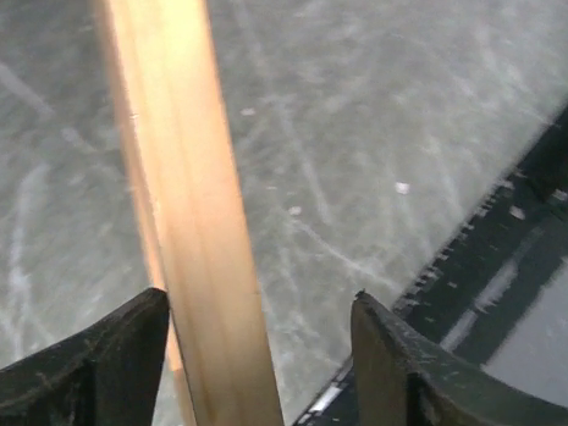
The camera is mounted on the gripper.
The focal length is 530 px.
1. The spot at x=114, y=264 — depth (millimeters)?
432 mm
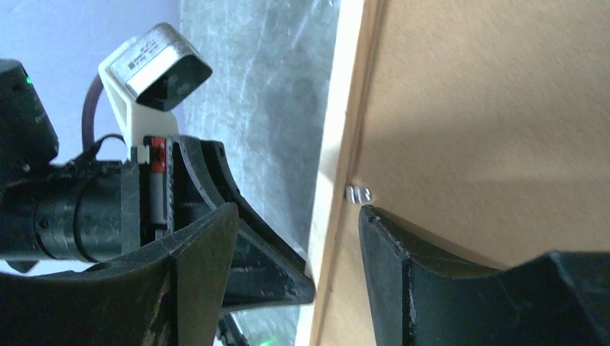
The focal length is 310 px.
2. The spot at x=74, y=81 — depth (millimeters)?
411 mm
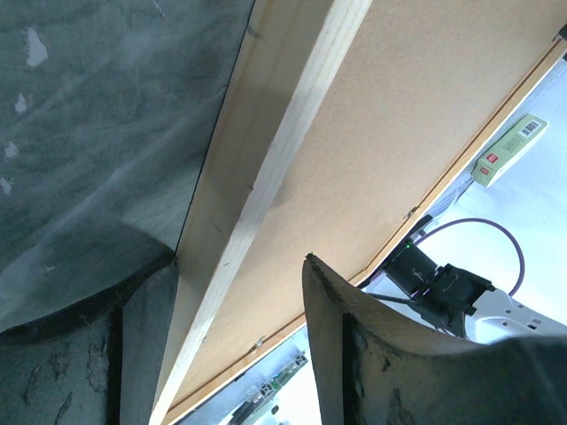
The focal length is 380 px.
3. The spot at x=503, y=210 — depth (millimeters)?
768 mm
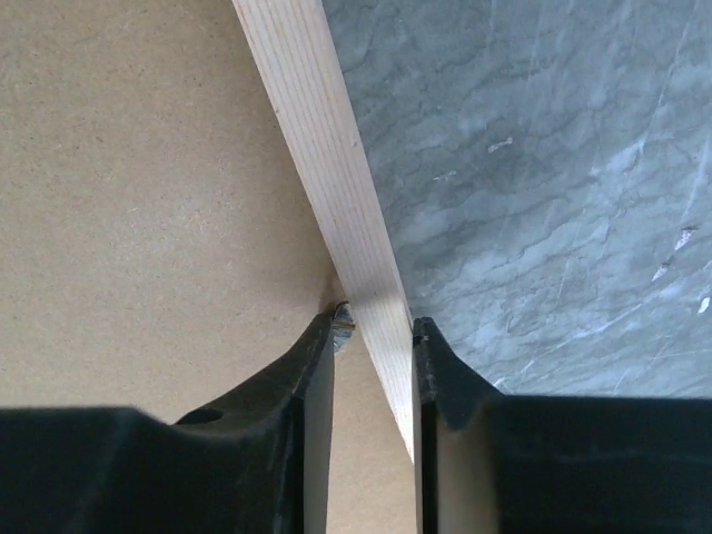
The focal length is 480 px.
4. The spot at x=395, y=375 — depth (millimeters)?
176 mm
